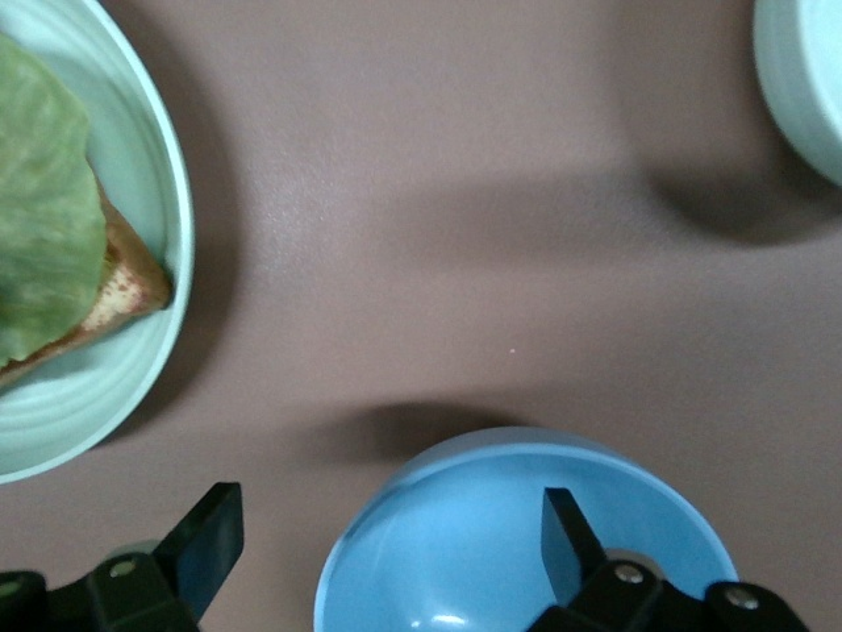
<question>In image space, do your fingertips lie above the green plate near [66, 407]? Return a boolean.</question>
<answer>False.</answer>
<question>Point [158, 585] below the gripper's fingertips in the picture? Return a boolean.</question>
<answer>True.</answer>
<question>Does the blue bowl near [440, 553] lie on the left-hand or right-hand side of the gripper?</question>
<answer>The blue bowl near [440, 553]? right.</answer>
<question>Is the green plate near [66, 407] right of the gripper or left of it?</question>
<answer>Left, I think.</answer>
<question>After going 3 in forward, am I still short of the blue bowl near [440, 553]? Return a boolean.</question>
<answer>false</answer>
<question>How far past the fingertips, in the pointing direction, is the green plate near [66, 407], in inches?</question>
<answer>About 1.5 in, forward only.</answer>
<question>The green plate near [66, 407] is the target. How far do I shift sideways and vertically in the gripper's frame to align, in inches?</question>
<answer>Shift 5.2 in left and 1.0 in up.</answer>
